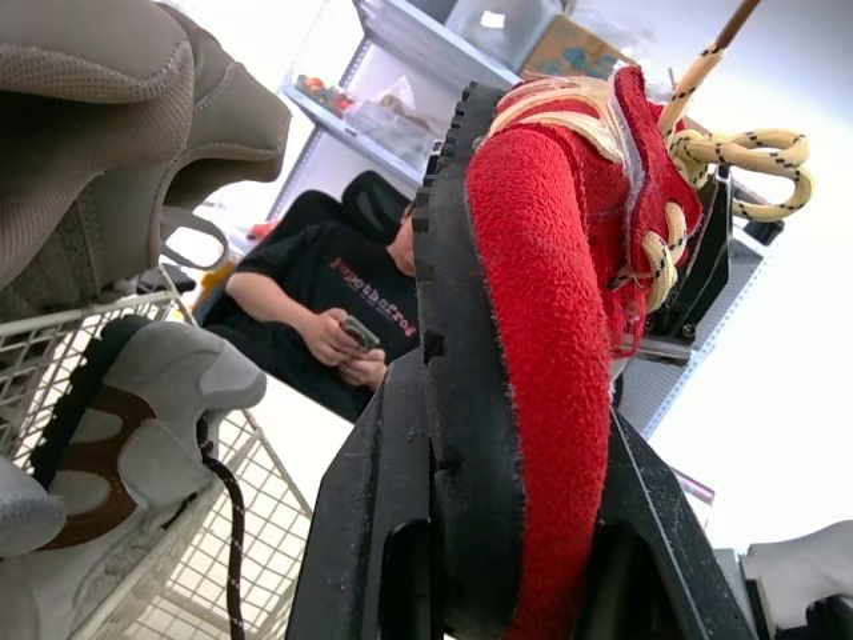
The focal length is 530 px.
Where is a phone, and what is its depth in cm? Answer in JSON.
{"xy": [351, 326], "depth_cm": 99.6}
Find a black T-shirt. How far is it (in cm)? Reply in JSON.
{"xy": [327, 267], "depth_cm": 123.1}
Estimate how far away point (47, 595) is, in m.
0.185
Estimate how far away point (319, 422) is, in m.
0.683
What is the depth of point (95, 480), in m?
0.195
